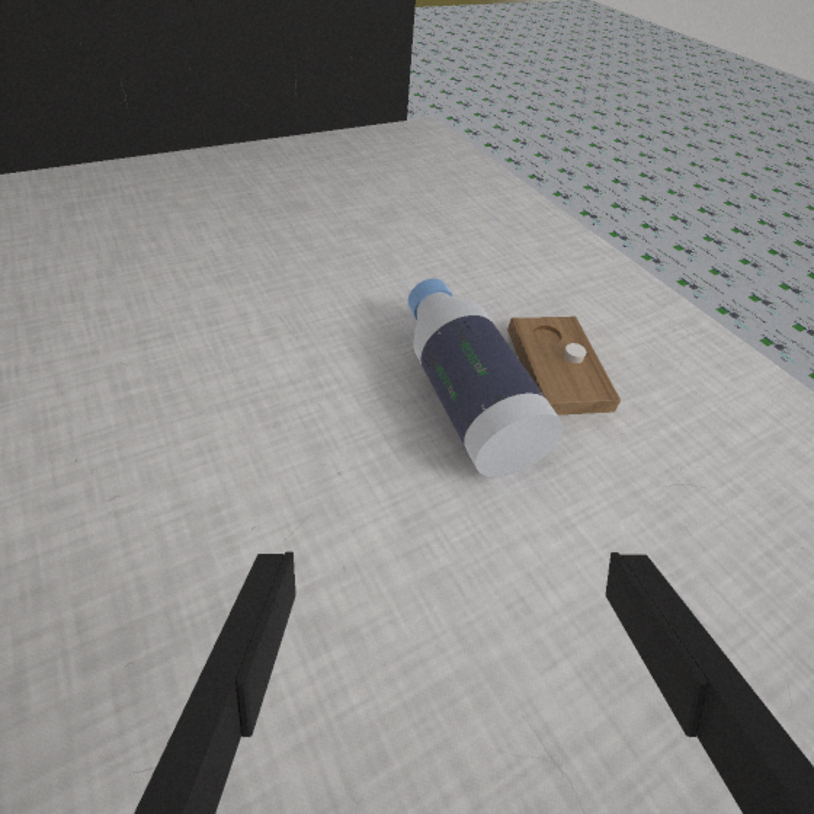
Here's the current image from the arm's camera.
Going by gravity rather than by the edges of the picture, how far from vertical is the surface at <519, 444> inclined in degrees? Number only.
0
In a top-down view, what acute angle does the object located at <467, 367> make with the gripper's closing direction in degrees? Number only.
70
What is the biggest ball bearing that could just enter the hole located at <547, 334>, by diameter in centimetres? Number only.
2
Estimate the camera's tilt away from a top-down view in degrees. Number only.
42
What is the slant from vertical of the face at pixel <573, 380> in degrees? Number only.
90
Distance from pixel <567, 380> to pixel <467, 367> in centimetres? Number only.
9
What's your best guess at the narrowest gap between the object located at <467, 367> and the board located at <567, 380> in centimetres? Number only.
2
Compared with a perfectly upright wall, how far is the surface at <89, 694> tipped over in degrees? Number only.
90
